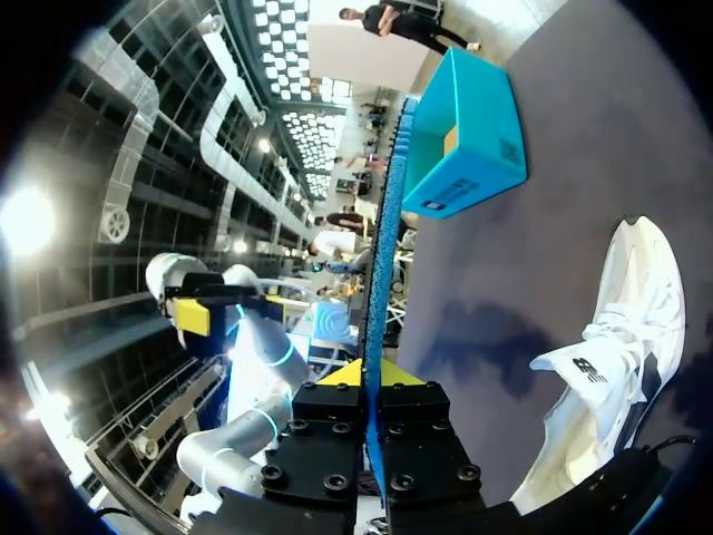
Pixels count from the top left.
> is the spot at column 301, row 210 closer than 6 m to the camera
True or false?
False.
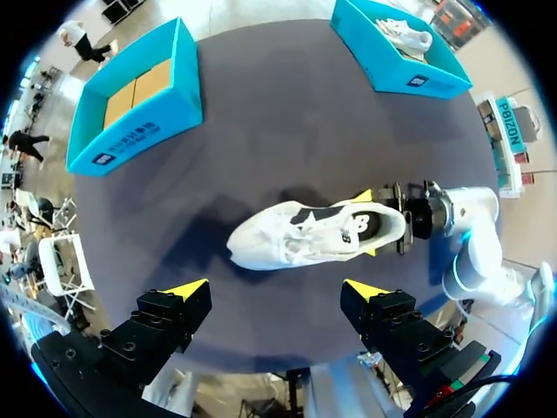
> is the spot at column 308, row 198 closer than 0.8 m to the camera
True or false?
True.
